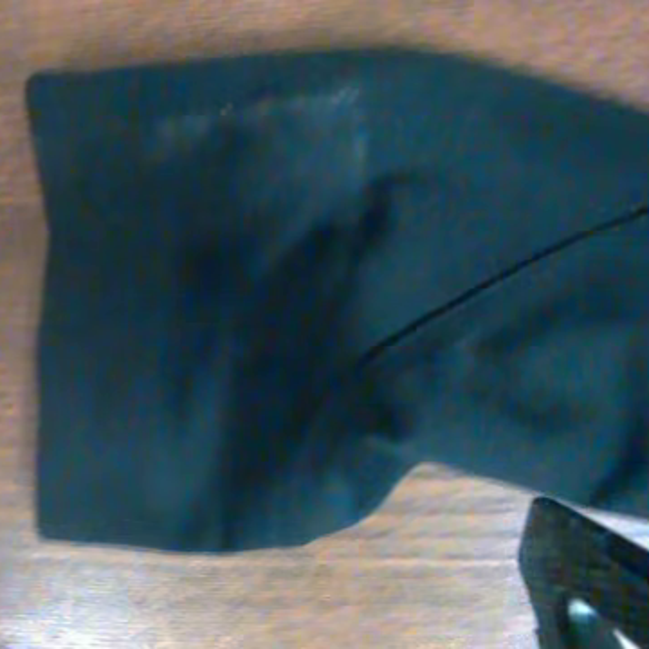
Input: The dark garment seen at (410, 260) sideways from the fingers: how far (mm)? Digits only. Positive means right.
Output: 42
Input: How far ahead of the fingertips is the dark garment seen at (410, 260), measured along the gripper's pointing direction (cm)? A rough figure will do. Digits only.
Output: 7
